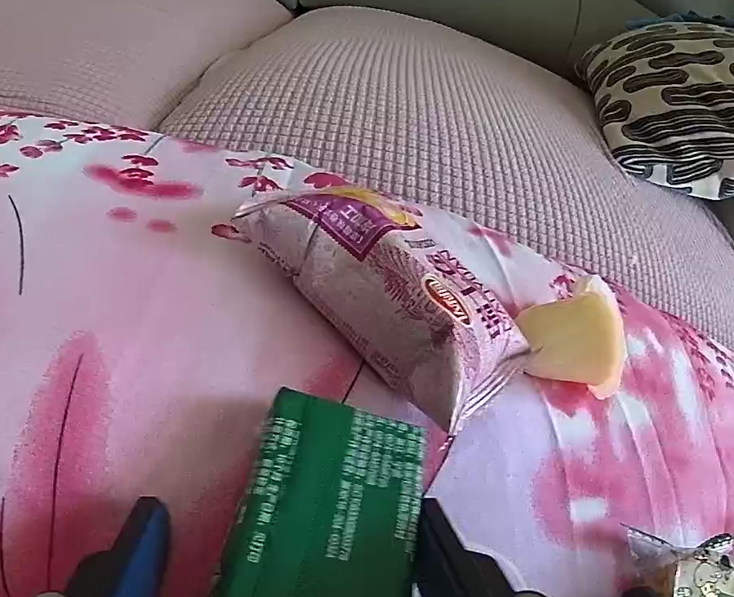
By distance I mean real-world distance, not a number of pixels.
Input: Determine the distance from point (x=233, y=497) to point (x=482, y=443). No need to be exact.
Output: Approx. 83 millimetres
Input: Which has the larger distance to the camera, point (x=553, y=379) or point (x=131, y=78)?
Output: Point (x=131, y=78)
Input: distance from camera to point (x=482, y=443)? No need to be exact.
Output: Approx. 156 millimetres
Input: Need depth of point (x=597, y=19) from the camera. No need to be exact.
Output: Approx. 648 millimetres
